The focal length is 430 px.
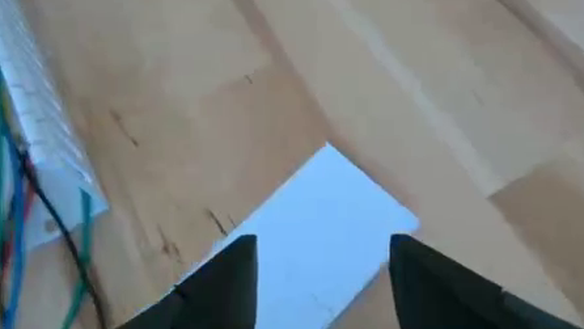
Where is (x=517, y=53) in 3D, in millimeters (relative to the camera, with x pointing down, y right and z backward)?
(-51, 104, -196)

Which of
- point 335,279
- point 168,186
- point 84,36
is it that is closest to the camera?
point 335,279

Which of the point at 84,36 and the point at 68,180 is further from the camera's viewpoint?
the point at 84,36

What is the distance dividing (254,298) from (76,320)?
0.11 meters

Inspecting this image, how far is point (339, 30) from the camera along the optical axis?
214mm

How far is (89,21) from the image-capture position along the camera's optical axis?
0.768 feet

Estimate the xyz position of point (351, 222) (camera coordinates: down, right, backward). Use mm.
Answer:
(22, 23, -160)

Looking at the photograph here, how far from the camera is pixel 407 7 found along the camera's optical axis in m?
0.22

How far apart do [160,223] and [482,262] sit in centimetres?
12.9

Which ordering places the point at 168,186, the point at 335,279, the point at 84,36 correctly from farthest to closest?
1. the point at 84,36
2. the point at 168,186
3. the point at 335,279

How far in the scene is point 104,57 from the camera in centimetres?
22.2

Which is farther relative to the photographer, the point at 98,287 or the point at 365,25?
the point at 365,25

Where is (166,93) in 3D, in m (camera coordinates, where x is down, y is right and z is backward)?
(-0.034, -0.061, -0.208)

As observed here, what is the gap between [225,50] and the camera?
8.51 inches

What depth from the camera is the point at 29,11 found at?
24.2cm

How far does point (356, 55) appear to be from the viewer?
0.676 ft

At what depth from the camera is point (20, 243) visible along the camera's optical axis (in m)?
0.18

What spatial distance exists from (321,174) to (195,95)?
0.08 meters

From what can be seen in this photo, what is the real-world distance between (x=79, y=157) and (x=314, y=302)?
0.387 ft

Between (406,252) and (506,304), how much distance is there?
0.03 metres

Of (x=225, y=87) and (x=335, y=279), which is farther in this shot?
(x=225, y=87)

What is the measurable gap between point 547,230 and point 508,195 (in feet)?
0.06

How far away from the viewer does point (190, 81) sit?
0.21 m
